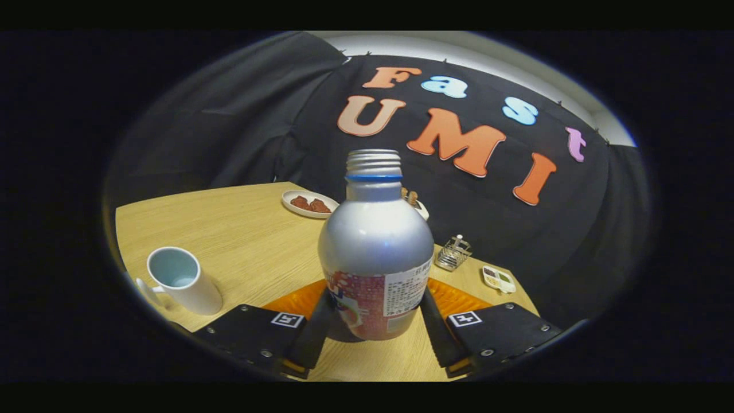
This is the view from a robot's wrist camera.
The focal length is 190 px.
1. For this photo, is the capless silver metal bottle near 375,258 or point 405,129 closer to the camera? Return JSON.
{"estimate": "capless silver metal bottle near 375,258"}
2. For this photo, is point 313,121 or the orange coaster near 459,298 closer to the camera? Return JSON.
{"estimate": "orange coaster near 459,298"}
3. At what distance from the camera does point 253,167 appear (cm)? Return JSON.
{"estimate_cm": 84.7}
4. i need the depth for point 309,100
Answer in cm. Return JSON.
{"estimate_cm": 81.9}
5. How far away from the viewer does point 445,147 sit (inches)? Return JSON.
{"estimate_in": 26.4}
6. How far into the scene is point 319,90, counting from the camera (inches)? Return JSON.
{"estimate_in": 31.2}
